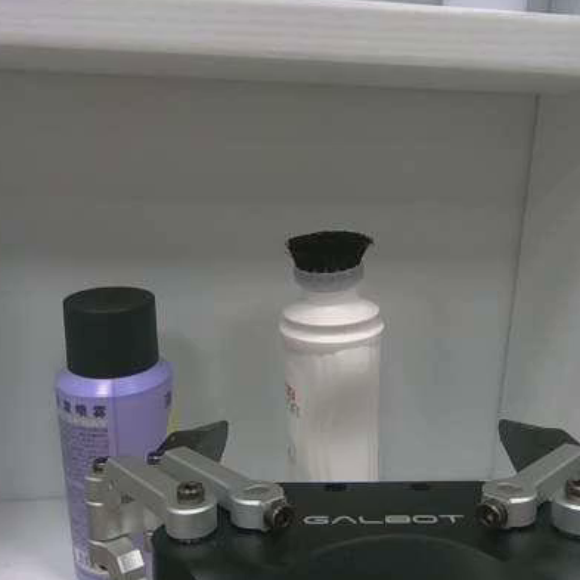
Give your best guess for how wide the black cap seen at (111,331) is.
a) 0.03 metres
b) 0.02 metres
a
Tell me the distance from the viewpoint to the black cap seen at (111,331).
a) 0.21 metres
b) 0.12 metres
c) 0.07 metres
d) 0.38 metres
a
